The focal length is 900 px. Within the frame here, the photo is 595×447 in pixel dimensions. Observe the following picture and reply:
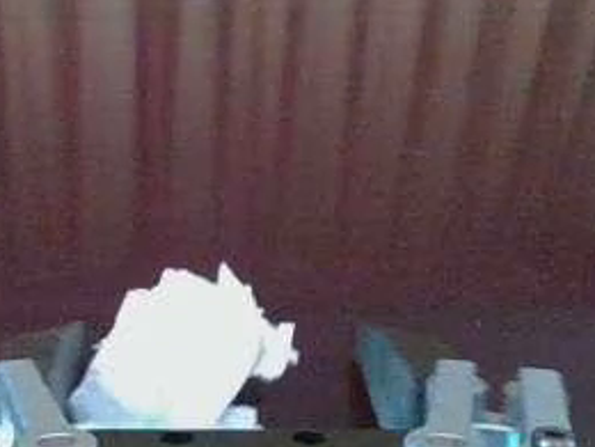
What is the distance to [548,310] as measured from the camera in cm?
26.0

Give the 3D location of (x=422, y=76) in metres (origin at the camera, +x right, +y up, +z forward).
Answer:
(0.052, 0.063, 0.389)

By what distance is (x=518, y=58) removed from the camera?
16.28 inches

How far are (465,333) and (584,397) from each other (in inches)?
1.28

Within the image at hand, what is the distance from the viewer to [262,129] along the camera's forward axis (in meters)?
0.337

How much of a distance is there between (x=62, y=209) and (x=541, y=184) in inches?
6.35

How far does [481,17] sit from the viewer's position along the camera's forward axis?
46.0 centimetres

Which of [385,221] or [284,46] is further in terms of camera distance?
[284,46]

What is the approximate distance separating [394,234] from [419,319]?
4.0 cm

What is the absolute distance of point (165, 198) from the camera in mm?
290

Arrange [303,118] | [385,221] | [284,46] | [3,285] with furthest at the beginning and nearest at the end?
[284,46]
[303,118]
[385,221]
[3,285]

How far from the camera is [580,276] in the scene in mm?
275

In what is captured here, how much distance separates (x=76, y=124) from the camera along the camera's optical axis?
0.327m

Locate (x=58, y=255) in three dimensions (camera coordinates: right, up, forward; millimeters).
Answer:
(-70, -9, 259)

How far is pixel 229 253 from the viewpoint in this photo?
266 mm

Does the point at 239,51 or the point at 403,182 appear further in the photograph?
the point at 239,51

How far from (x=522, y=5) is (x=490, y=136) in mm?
161
